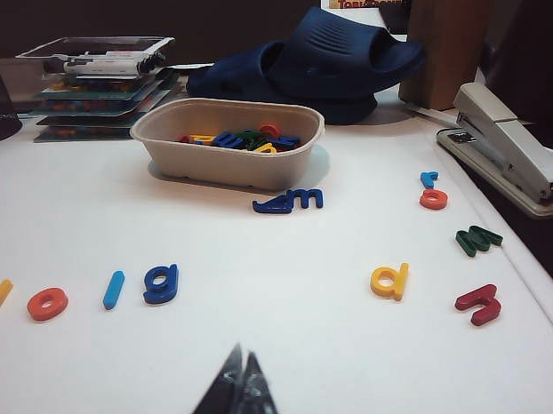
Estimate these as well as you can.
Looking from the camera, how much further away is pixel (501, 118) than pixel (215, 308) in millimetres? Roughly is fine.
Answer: I'd say 93 millimetres.
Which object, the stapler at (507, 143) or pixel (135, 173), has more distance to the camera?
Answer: The farther one is pixel (135, 173).
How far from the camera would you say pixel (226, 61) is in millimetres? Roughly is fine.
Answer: That's 553 millimetres.
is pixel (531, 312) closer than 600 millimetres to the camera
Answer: Yes
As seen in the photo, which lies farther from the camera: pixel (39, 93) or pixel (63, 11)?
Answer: Pixel (63, 11) is further.
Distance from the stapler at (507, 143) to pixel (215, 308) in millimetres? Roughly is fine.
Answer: About 285 millimetres apart.
